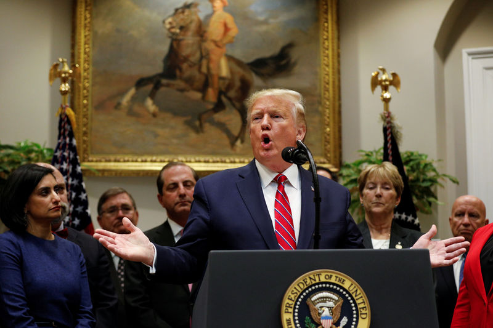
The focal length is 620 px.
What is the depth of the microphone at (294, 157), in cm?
226.6
